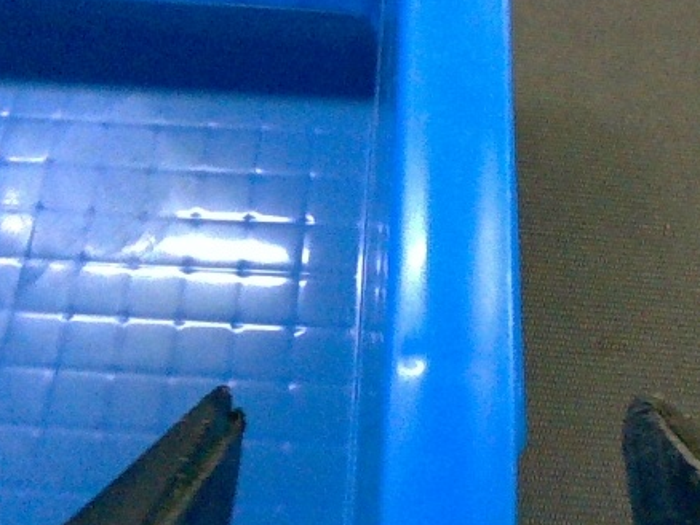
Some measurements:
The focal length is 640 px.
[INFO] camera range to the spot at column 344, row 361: 23.2 cm
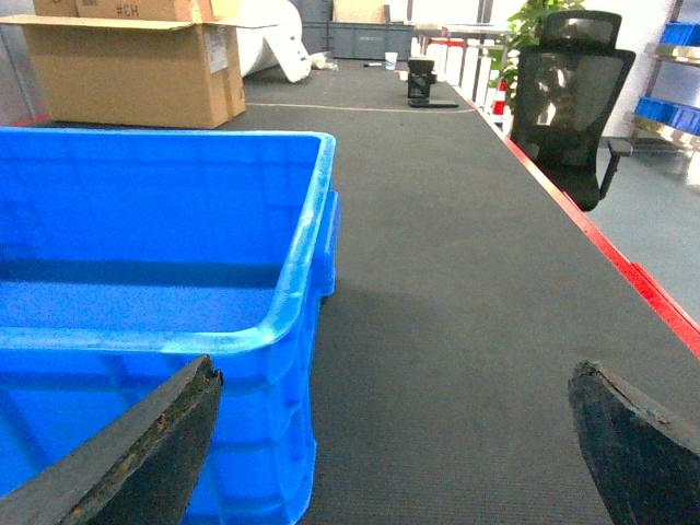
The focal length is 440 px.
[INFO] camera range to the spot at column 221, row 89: 115.8 cm
